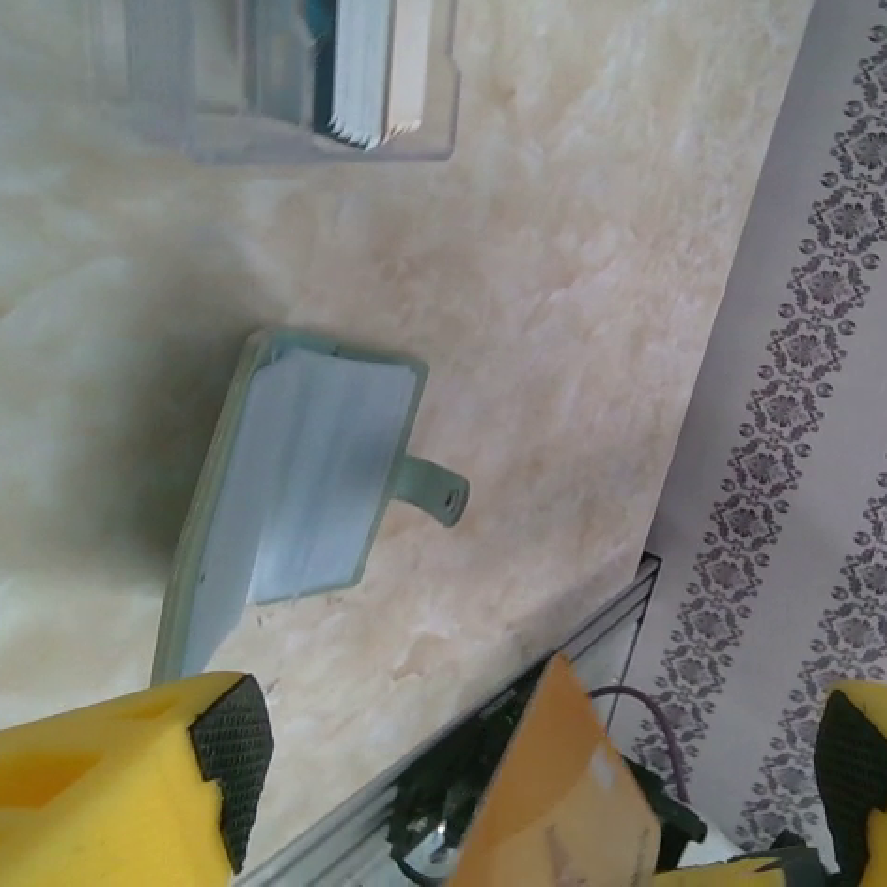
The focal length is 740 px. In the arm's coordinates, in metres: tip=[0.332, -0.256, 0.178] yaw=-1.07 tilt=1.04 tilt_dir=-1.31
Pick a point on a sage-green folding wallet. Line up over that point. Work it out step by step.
Sage-green folding wallet: pixel (307, 463)
Going straight down, the gripper lands: left of the picture
Offset right in the picture ≈ 0.084 m
Offset up in the picture ≈ -0.081 m
Picture right, in the arm's axes = (cos(yaw), sin(yaw)) = (cos(-1.07), sin(-1.07)) = (0.480, -0.877)
Picture up, in the arm's axes = (-sin(yaw), cos(yaw)) = (0.877, 0.480)
Move = offset right × picture right + offset up × picture up = 0.084 × (0.480, -0.877) + (-0.081) × (0.877, 0.480) = (-0.031, -0.113) m
Goal = tip + move = (0.332, -0.256) + (-0.031, -0.113) = (0.301, -0.369) m
Distance to move = √((-0.031)² + (-0.113)²) = 0.117 m
Lined up to begin with (within 0.02 m)? 0.117 ≥ 0.02, so no
